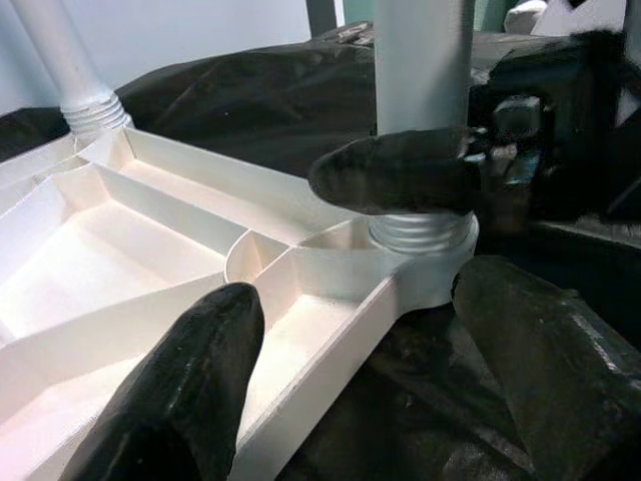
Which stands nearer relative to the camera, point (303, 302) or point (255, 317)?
point (255, 317)

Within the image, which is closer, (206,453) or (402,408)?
(206,453)

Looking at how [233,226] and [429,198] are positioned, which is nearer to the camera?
[429,198]

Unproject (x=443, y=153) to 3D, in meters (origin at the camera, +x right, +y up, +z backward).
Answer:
(0.038, 0.029, -0.136)

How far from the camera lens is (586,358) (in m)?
0.06

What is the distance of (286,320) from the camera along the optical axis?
19.8cm

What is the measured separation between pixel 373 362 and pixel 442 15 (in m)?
0.14

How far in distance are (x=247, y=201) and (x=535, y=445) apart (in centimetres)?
23.6

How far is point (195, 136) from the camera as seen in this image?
0.37m

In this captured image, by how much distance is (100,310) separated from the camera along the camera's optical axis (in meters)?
0.19

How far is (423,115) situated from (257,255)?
10.6 cm

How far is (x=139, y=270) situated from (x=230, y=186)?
83 millimetres

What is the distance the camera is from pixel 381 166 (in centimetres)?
15.1

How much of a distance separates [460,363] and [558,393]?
0.12 meters

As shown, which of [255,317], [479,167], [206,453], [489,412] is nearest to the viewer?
[206,453]

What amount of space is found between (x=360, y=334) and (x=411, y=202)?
0.06m

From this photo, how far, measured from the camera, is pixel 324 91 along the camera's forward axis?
0.41m

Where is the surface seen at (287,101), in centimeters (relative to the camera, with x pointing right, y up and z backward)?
(-3.8, 13.6, -39.9)

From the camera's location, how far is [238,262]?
0.20 meters

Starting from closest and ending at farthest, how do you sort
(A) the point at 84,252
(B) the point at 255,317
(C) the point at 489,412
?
1. (B) the point at 255,317
2. (C) the point at 489,412
3. (A) the point at 84,252

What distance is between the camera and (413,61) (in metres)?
0.15

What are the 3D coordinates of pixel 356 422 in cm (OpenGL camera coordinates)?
(1.2, -7.1, -16.2)

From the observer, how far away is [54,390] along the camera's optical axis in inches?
7.06
